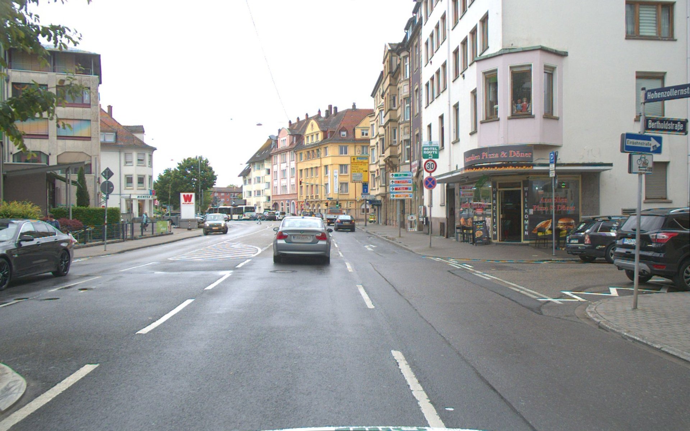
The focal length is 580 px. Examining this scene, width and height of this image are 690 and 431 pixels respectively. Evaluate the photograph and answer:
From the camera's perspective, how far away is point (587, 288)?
12.3 m

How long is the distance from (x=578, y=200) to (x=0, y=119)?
2299cm

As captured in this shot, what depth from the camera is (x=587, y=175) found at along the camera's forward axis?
2396cm

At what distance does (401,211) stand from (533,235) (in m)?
30.7

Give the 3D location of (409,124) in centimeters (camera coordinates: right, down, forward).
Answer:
(483, -680, 4734)

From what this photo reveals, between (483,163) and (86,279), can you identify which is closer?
(86,279)

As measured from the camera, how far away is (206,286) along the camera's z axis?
11872 mm

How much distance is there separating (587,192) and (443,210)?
1208 centimetres

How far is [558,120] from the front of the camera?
2360 cm

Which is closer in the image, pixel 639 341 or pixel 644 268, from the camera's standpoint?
pixel 639 341

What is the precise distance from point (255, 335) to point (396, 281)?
20.4ft

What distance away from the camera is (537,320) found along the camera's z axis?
858cm

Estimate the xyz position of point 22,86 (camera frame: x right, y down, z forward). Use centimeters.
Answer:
(-262, -96, 463)

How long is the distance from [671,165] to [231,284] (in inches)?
807

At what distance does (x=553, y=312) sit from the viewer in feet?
31.1

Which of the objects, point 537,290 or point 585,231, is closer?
point 537,290

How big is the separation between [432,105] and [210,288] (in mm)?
28973

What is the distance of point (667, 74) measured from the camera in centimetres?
2458

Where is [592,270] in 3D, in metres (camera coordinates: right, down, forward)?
(6.69, 1.54, 16.03)

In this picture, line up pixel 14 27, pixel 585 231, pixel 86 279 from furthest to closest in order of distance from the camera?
pixel 585 231 → pixel 86 279 → pixel 14 27

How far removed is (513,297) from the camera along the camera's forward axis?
35.4ft

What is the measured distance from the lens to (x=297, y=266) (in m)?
16.3

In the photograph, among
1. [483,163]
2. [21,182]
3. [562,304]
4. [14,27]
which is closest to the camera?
[14,27]
